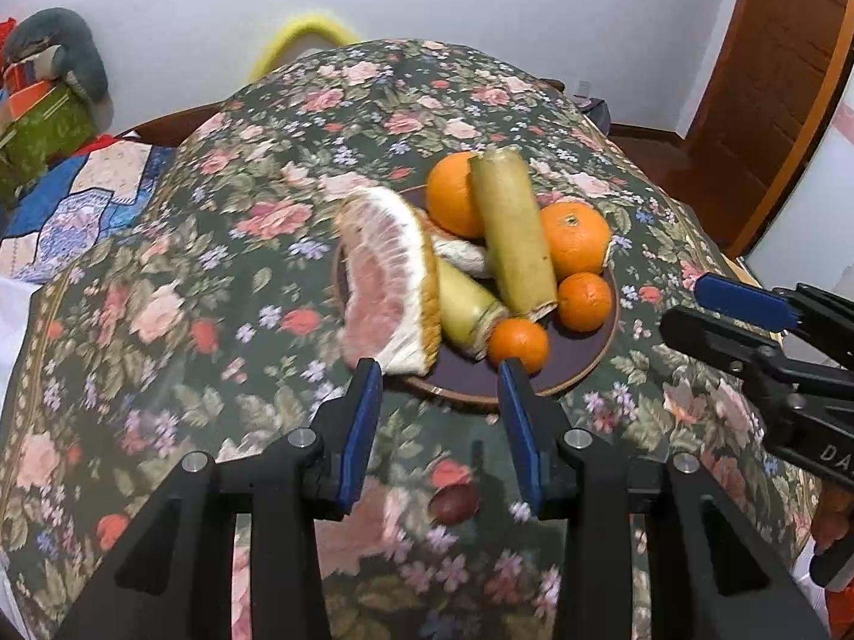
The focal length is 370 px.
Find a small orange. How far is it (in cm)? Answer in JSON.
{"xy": [523, 338], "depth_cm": 18.9}
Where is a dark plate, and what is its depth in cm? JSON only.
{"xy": [459, 379], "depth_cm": 19.5}
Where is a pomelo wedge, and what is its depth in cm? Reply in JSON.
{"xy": [392, 317], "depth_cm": 18.1}
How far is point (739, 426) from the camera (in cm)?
18.4
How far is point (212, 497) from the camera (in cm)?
5.5
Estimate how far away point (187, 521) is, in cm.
4.5
